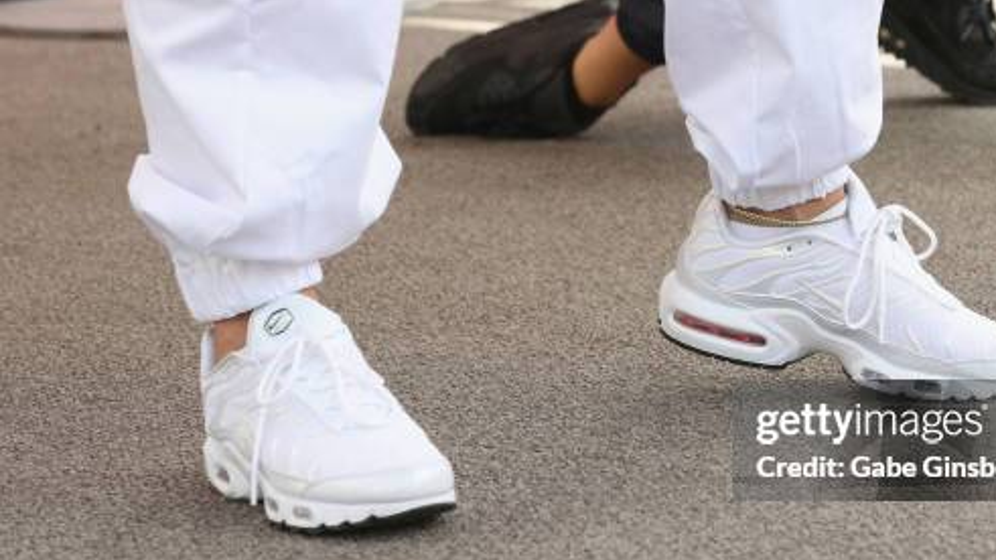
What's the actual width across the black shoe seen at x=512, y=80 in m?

Around 0.12 metres

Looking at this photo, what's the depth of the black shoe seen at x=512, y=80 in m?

Around 2.90 metres

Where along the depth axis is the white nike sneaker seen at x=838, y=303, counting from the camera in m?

Around 1.97 metres

